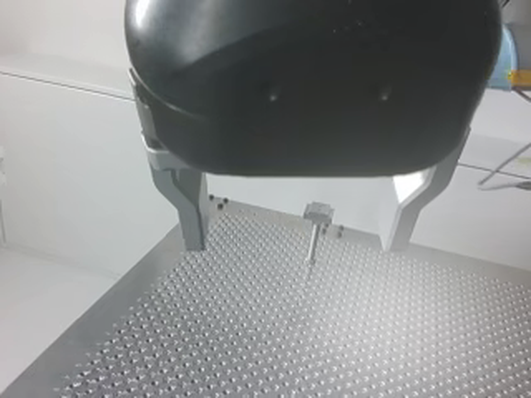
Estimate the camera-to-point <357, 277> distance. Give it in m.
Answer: The camera is 0.83 m from point <357, 277>.
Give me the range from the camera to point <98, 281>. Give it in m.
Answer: 1.85 m.
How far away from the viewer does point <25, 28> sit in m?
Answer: 1.79 m, roughly.
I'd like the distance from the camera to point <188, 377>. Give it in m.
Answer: Somewhere near 0.59 m.
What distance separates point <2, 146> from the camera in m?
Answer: Maybe 1.76 m.
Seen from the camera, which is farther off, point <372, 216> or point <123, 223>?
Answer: Farther: point <123, 223>
